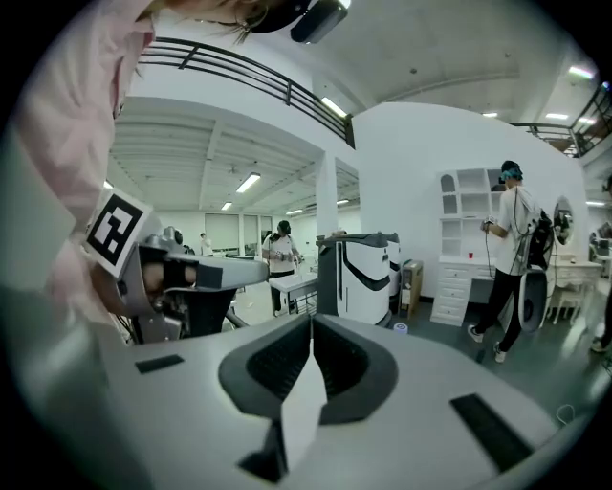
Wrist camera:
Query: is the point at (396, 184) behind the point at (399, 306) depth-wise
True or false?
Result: true
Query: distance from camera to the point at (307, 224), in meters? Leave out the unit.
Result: 6.52
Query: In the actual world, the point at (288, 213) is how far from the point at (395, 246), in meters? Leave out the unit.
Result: 5.05
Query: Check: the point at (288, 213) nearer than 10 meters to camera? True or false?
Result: true
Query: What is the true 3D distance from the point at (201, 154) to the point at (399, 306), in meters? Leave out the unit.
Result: 3.70
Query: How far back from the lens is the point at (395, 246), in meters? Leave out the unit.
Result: 1.71
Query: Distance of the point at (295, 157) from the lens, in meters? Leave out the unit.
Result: 2.49
